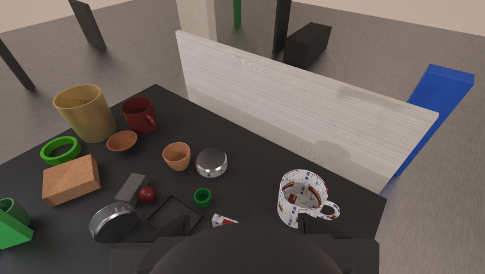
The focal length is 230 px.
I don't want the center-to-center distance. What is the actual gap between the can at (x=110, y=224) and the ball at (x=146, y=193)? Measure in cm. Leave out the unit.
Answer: 2.8
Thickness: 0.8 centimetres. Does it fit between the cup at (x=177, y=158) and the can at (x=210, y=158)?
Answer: yes
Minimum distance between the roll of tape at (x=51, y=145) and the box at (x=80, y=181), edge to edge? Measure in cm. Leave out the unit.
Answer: 4.4
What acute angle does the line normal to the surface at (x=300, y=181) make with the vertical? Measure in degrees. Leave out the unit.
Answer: 88
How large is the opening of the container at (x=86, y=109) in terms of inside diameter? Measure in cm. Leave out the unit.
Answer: 11.4
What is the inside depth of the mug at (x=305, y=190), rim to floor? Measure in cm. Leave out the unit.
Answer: 8.9
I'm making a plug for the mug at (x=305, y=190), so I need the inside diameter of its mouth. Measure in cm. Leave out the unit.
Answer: 9.5
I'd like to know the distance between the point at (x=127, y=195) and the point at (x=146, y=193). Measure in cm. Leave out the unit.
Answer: 4.8
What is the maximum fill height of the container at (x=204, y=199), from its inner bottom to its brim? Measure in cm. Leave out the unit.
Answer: 2.4
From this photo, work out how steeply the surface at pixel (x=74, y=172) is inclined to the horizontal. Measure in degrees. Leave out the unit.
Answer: 0
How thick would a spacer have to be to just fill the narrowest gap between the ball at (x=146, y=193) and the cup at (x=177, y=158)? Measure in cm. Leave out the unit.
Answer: 6.8
